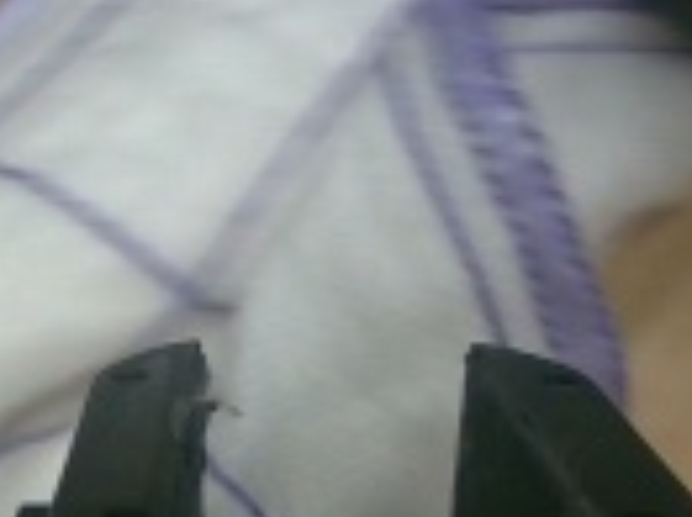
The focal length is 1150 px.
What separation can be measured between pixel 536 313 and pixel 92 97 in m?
0.065

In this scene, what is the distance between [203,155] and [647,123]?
0.197ft

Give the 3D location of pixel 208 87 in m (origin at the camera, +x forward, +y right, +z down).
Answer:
(0.153, -0.018, -0.022)

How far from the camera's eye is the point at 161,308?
132 millimetres

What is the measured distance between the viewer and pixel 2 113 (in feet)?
0.536

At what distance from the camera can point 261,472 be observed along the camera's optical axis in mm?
120

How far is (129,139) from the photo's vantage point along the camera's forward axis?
0.149 meters

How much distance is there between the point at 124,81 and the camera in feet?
0.513

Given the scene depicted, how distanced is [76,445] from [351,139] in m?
0.069

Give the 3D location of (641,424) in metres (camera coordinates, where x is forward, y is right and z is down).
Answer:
(0.145, 0.036, 0.021)

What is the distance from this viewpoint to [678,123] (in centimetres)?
16.4

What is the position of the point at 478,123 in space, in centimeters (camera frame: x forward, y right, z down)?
(15.1, 1.6, -1.7)

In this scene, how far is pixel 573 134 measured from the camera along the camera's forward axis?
0.517 ft

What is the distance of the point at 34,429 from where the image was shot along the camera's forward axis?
5.41 inches

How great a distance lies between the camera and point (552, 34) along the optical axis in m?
0.161

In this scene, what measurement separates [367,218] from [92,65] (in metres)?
0.051

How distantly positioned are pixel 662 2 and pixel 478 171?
32 mm
